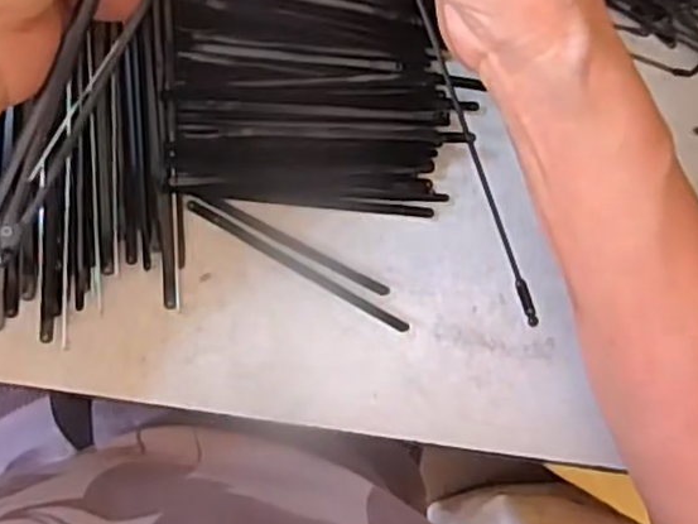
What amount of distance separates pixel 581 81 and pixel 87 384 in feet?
0.669

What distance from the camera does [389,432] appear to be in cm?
33.5

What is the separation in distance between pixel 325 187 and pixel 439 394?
0.315 ft

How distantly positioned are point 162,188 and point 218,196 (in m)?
0.022

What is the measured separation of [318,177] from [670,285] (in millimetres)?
132

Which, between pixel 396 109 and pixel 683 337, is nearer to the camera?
pixel 683 337

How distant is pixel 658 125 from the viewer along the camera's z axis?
26.0cm

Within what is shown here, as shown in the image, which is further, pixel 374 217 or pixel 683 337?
pixel 374 217

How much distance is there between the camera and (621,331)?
0.933 ft

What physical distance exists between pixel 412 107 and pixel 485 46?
0.064 meters

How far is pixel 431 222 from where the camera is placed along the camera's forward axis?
0.333 metres

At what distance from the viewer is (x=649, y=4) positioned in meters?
0.352

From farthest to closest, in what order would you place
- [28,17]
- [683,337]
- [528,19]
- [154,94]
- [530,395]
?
[530,395] > [154,94] > [683,337] > [528,19] > [28,17]

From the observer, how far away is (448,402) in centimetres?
33.9

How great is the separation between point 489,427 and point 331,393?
0.067 m

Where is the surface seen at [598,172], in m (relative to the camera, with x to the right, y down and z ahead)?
(0.077, -0.028, 0.261)

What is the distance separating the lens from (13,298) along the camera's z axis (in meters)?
0.303

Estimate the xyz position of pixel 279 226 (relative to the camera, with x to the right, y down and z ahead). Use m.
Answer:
(-0.027, -0.014, 0.323)

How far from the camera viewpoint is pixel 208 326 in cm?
32.0

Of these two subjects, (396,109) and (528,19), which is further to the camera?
(396,109)

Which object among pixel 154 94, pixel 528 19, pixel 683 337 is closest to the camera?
pixel 528 19

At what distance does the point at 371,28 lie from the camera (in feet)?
1.026

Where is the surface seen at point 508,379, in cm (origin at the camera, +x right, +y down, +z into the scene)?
(6.5, 4.8, 34.4)
